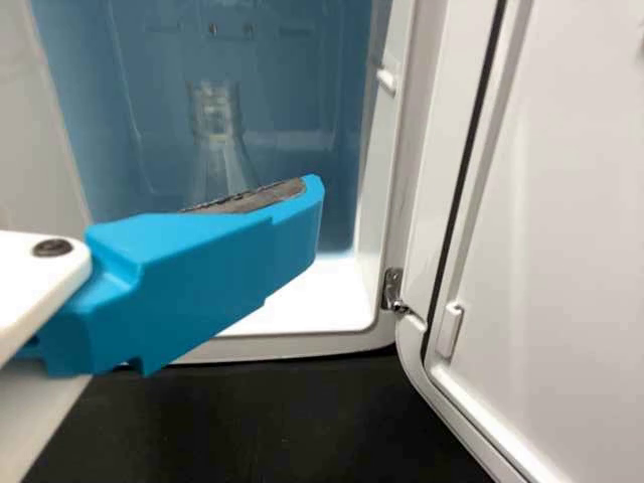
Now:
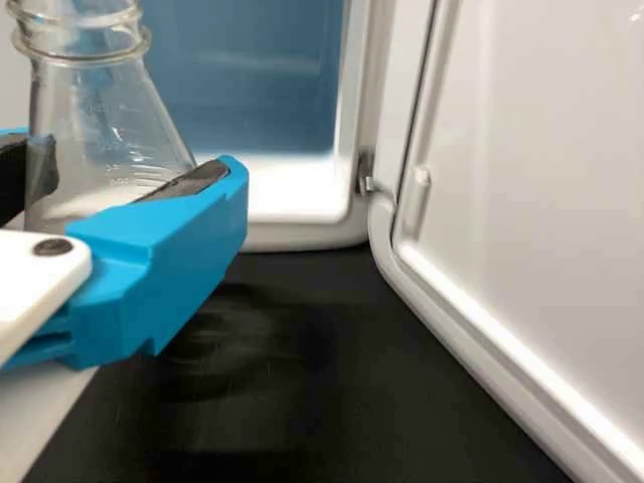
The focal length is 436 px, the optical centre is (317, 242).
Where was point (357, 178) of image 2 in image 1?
[384, 291]
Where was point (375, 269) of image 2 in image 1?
[404, 375]
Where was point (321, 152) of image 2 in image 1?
[340, 249]
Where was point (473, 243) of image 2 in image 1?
[513, 382]
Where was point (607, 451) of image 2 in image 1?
out of view
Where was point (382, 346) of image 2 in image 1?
[420, 477]
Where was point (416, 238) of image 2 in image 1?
[449, 363]
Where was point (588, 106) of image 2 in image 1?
[635, 291]
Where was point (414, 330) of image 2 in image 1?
[450, 455]
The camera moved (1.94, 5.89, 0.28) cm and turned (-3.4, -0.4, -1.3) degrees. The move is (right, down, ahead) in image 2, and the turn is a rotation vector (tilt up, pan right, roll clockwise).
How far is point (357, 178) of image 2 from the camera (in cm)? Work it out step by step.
In image 1: (384, 291)
Lens distortion: small
With the camera's turn undone = (384, 291) rotated by (3.4, 0.4, 1.3) degrees = (386, 267)
Disparity in y = 267 - 178 = 89 px
Pixels from centre = 267 - 242 = 25 px
Depth = (focal length * move down - pixels from centre * move ahead) / disparity = (436 * 5.89 - 25 * 0.28) / 89 = (2568.04 - 7) / 89 = 2561.04 / 89 = 28.8 cm
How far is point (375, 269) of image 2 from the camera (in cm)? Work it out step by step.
In image 1: (404, 375)
Lens distortion: small
With the camera's turn undone = (404, 375) rotated by (3.4, 0.4, 1.3) degrees = (403, 349)
Disparity in y = 349 - 269 = 80 px
Pixels from centre = 349 - 242 = 107 px
Depth = (focal length * move down - pixels from centre * move ahead) / disparity = (436 * 5.89 - 107 * 0.28) / 80 = (2568.04 - 29.96) / 80 = 2538.08 / 80 = 31.7 cm
